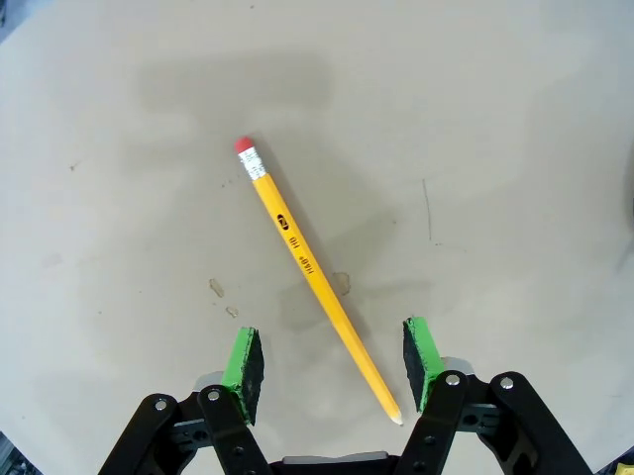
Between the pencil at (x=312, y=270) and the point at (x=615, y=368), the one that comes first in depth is the pencil at (x=312, y=270).
